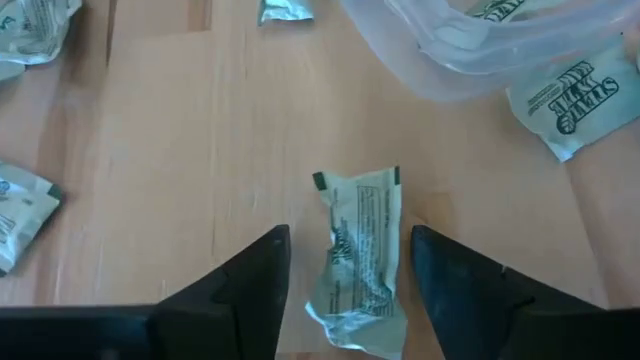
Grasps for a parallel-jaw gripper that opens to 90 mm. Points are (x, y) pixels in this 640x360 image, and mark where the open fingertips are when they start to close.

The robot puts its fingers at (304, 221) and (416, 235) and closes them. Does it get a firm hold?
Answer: Yes

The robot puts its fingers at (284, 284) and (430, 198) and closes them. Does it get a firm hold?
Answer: No

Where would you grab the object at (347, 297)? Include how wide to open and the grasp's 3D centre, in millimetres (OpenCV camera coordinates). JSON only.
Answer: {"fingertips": [[277, 219], [445, 261]], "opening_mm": 56, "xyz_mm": [12, 19, 107]}

